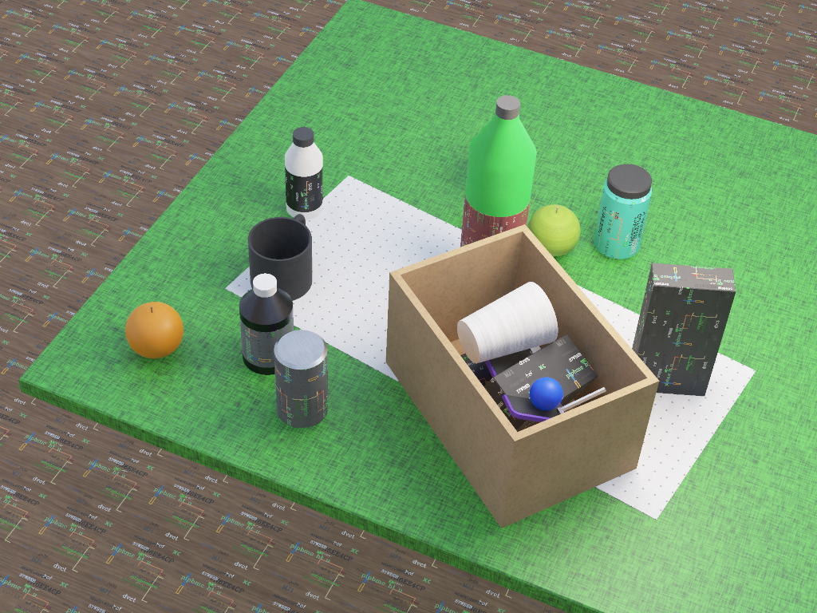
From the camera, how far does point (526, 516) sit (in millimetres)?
1710

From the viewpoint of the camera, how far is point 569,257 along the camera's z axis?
6.668 ft

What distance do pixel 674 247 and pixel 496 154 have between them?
39.8 cm

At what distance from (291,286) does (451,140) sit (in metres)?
0.430

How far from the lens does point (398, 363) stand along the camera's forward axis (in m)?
1.834

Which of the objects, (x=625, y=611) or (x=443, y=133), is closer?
(x=625, y=611)

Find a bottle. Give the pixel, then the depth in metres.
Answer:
(499, 175), 1.803 metres

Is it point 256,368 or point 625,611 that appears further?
point 256,368

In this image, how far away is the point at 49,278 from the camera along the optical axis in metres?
3.270

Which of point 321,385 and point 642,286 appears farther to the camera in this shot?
point 642,286

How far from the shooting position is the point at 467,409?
167.0cm

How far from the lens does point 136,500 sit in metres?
2.845

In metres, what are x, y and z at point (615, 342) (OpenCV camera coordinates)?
(0.250, 0.044, 1.691)

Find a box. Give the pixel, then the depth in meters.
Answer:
(684,325), 1.761 meters

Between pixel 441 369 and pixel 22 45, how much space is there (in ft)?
8.446

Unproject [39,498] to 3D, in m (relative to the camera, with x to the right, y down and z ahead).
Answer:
(-0.748, 0.389, 2.839)

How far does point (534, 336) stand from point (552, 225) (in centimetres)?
31.5

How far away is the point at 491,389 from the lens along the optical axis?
5.562 ft

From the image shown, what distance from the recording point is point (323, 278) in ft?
6.501
